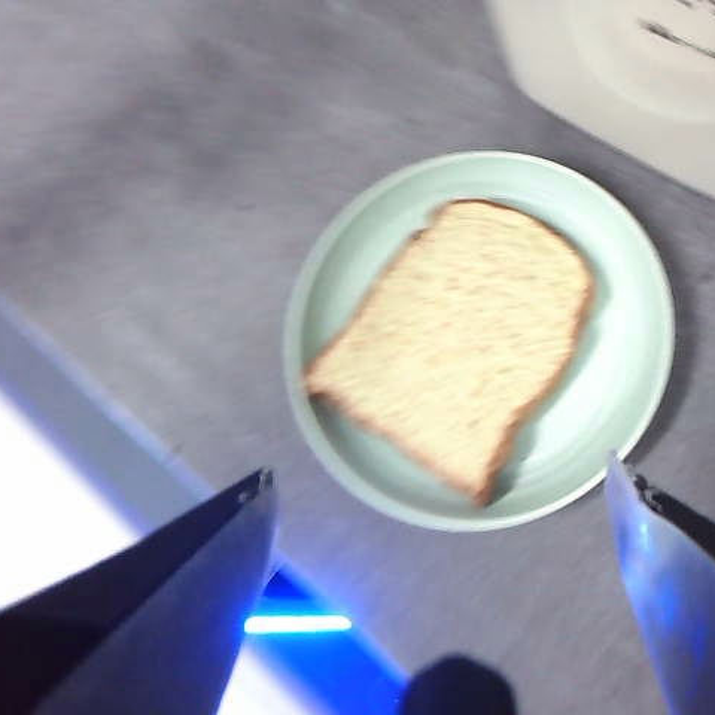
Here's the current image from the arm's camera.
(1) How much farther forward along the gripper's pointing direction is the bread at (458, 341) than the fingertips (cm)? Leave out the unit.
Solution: 21.3
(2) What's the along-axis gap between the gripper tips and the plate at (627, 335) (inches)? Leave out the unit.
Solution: 8.0
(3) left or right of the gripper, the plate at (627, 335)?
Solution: right
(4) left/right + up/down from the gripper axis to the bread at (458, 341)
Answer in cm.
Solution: right 0.7, then down 4.7
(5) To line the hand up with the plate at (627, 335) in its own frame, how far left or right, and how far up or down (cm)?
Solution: right 9.2, then down 4.1
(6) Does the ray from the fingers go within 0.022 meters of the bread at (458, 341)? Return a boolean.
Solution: False
